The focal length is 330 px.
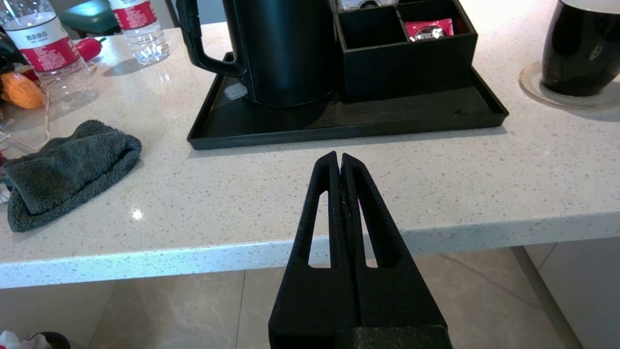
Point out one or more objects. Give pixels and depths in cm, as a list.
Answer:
- cup (586,49): 34.8 cm
- kettle (284,44): 38.7 cm

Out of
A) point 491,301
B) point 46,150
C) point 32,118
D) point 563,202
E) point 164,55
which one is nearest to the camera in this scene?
point 563,202

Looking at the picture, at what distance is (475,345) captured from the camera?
1008 mm

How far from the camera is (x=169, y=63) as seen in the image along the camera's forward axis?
0.603 metres

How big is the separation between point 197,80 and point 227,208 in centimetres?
30.1

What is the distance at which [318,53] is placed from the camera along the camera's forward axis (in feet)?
1.357

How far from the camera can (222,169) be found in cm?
36.2

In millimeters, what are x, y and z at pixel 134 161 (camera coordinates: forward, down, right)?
(375, -15, -198)

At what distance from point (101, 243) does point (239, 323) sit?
3.168 feet

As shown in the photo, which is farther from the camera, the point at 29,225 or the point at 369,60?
the point at 369,60

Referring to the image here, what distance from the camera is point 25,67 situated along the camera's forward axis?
0.540 m

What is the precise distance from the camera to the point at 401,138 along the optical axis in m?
0.371

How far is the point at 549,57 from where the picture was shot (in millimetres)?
385

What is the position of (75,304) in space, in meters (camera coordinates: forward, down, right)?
(1.169, 0.465, -0.838)

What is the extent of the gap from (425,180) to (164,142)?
30.9cm

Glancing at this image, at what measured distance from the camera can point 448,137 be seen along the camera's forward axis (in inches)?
14.31

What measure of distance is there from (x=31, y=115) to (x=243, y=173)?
39.1 centimetres

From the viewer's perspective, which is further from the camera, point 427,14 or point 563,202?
point 427,14
